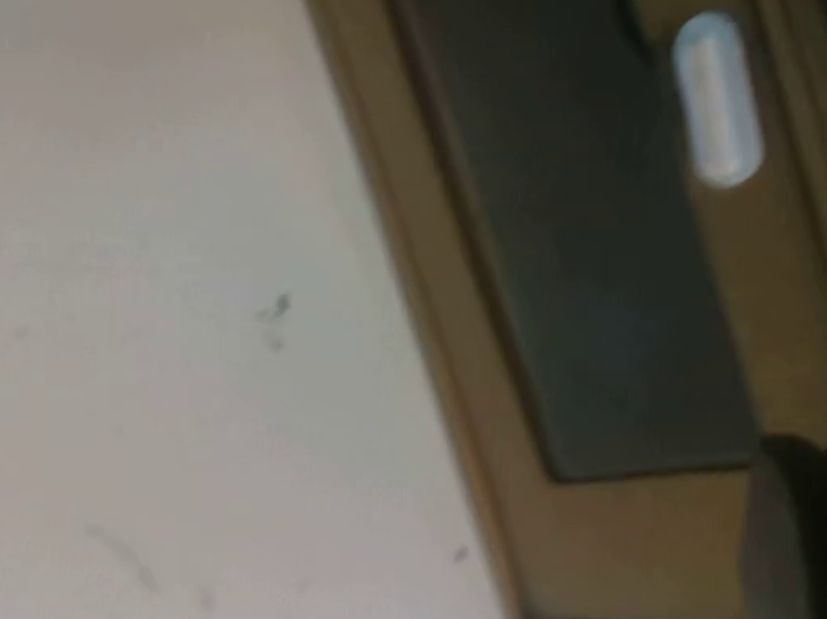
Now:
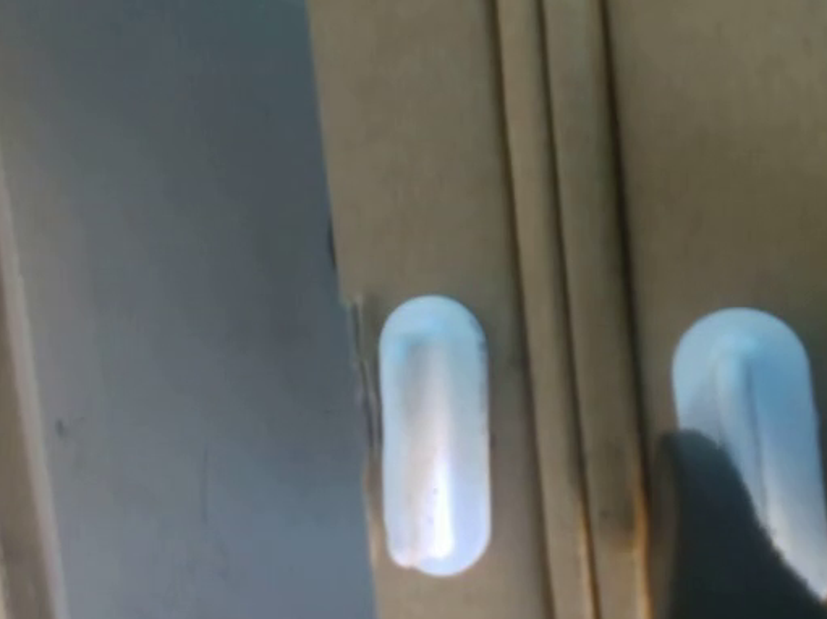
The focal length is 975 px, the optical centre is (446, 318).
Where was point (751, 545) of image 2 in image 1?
on the gripper
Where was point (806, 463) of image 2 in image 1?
out of view
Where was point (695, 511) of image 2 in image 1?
on the gripper
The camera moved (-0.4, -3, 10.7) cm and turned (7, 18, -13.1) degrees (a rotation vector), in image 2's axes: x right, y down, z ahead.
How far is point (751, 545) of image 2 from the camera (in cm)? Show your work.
Match in image 1: it moves with the camera, so can't triangulate
Estimated depth ≈ 7.2 cm
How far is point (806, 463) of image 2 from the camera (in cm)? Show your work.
Match in image 1: out of view, so can't triangulate
Estimated depth ≈ 11.8 cm
